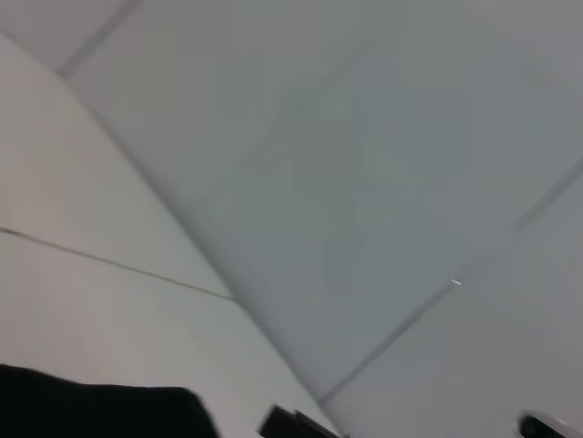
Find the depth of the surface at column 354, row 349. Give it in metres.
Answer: 0.785 metres
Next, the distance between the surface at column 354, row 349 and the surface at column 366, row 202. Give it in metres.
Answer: 0.211 metres
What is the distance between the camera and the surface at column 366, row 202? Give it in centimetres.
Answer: 81.1 centimetres
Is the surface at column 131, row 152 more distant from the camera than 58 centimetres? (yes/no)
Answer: yes
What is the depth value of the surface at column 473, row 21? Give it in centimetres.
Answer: 81.2 centimetres
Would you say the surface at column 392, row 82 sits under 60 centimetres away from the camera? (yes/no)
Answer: no
